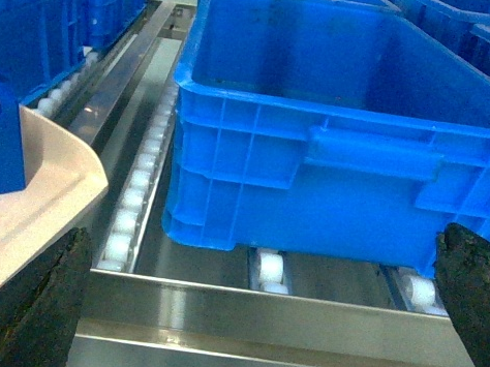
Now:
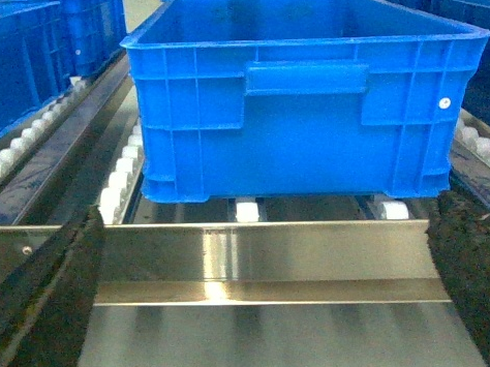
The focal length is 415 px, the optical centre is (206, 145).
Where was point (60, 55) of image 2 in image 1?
[77, 26]
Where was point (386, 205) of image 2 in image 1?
[413, 280]
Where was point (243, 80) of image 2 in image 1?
[304, 144]
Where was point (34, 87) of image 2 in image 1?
[47, 62]
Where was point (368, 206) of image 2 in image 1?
[392, 275]
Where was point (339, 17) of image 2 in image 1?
[380, 40]
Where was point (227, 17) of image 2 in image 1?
[264, 18]
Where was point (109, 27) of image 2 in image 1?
out of view
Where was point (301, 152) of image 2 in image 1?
[343, 220]
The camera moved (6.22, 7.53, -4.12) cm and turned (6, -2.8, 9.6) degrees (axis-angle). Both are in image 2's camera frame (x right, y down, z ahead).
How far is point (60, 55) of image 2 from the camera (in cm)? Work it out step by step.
Match in image 1: (77, 26)
Lens distortion: small
Corrected for the turn = (77, 26) rotated by (-6, 2.8, -9.6) degrees = (88, 93)
Disparity in y = 93 - 55 = 38 px
Pixels from centre = 93 - 145 = -52 px
Depth = (focal length * move down - pixels from centre * move ahead) / disparity = (415 * 7.53 - (-52) * (-4.12)) / 38 = (3124.95 - 214.24) / 38 = 2910.71 / 38 = 76.6 cm
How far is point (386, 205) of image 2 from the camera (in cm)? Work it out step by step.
Match in image 1: (413, 280)
Lens distortion: small
Corrected for the turn = (413, 280) rotated by (-6, 2.8, -9.6) degrees = (472, 293)
Disparity in y = 293 - 205 = 88 px
Pixels from centre = 293 - 145 = 148 px
Depth = (focal length * move down - pixels from centre * move ahead) / disparity = (415 * 7.53 - 148 * (-4.12)) / 88 = (3124.95 - (-609.76)) / 88 = 3734.71 / 88 = 42.4 cm
